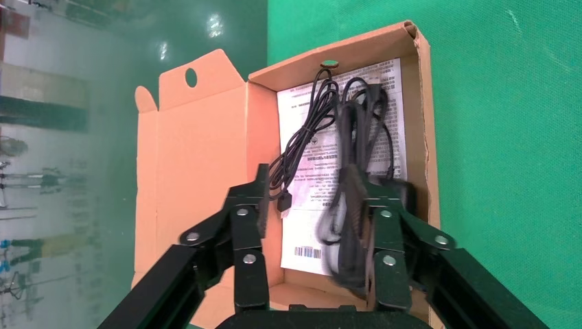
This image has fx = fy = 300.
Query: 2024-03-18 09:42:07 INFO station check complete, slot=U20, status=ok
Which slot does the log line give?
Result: Slot U20
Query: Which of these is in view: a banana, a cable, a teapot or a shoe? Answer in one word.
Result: Cable
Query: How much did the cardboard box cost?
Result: The photo can't show that
Query: Tell me the distance between the camera and the surface at (523, 253).
Result: 208 millimeters.
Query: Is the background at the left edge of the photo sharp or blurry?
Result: It is blurry
Query: how far is it the surface at (119, 182) to the white leaflet near (309, 227)
Result: 430 millimeters.
